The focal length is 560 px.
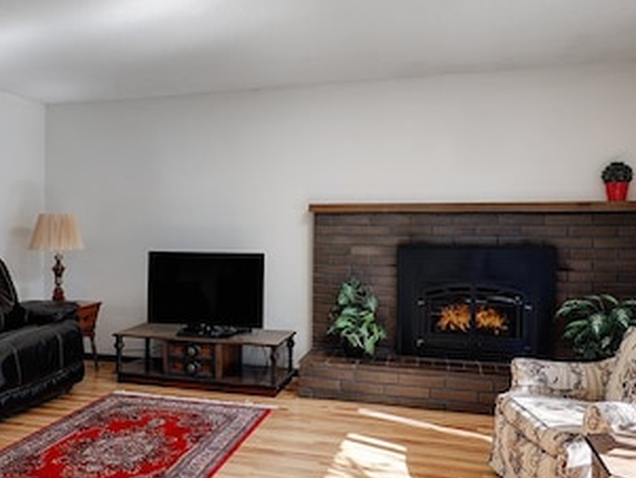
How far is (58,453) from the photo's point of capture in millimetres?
3080

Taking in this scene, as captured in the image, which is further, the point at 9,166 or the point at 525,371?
the point at 9,166

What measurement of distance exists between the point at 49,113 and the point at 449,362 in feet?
14.7

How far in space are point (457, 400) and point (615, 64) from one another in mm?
2763

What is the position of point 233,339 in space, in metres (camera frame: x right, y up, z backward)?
(-0.68, -0.83, -4.46)

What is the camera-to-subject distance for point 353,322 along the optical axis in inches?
173

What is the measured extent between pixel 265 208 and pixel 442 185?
1.53m

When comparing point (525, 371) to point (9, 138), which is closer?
point (525, 371)

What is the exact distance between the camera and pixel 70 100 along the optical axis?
5463 millimetres

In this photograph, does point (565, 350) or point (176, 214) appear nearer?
point (565, 350)

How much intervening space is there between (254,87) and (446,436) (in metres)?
3.26

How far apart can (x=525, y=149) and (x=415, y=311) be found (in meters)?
1.53

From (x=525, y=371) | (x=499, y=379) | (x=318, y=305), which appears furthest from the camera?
(x=318, y=305)

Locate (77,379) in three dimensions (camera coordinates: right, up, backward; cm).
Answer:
(-189, -112, -431)

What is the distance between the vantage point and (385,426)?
370 cm

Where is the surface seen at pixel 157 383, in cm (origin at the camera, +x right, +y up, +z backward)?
(-135, -123, -461)

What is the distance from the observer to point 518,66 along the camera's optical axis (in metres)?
4.41

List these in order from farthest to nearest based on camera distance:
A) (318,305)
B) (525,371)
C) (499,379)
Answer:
1. (318,305)
2. (499,379)
3. (525,371)

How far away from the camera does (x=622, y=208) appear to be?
13.6ft

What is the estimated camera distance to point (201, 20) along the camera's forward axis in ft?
11.1

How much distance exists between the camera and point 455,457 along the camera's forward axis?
316cm

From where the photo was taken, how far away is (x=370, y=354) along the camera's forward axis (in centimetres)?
441

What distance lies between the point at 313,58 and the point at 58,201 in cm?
306
